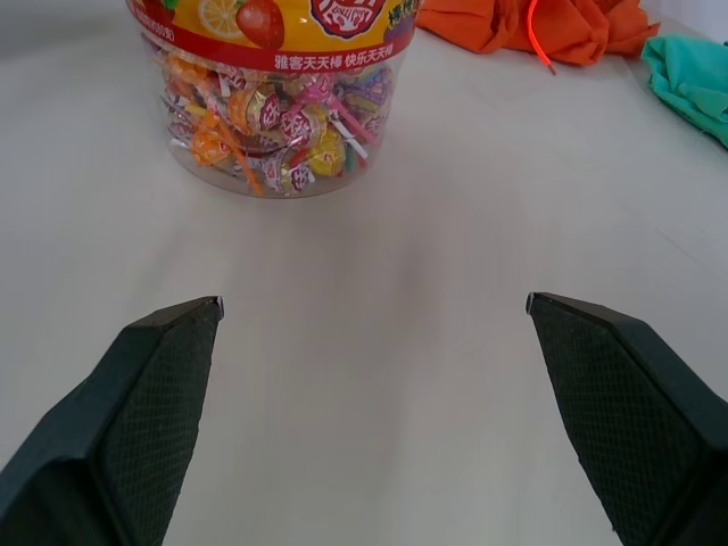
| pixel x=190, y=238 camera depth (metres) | 0.23 |
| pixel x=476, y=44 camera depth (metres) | 0.40 |
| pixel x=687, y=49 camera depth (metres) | 0.41 |
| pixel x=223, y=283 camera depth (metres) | 0.21 |
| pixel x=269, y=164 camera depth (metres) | 0.23 |
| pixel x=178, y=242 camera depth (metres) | 0.22 |
